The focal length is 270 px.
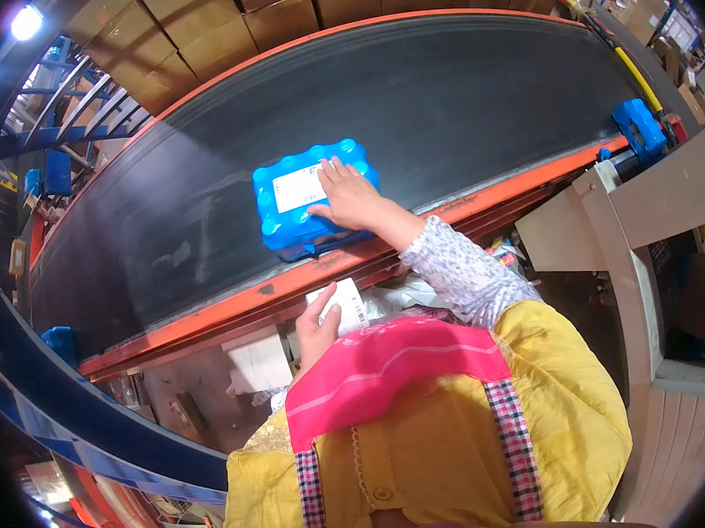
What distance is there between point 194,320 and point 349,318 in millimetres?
478

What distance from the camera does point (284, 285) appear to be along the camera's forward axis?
0.61 metres

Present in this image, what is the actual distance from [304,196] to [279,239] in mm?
97

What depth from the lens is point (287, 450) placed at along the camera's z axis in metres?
0.22

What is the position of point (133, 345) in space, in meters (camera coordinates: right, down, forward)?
(-0.732, 0.281, 0.654)

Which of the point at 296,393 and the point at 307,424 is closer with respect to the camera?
the point at 307,424

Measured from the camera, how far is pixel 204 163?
0.73 meters

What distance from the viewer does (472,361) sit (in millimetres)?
225

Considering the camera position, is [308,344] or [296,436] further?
[308,344]

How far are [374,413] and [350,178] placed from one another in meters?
0.36

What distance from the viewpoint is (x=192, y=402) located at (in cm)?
141.1

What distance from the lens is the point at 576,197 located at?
727mm

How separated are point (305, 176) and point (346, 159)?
0.281ft

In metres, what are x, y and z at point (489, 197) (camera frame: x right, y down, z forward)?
(0.341, -0.165, 0.600)

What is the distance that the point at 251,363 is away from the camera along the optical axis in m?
1.29

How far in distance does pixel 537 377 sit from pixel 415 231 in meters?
0.26

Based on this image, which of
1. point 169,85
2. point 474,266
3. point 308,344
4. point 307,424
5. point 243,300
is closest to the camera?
point 307,424

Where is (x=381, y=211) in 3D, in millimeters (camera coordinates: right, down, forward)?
(43, -79, 400)

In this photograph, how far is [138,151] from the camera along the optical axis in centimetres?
78.4

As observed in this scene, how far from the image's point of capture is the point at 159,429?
44.4 centimetres

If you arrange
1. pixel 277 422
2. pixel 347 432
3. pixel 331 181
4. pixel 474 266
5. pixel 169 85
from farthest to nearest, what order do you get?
pixel 169 85
pixel 331 181
pixel 474 266
pixel 277 422
pixel 347 432

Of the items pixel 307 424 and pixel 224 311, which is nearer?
pixel 307 424

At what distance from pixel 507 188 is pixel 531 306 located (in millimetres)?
494
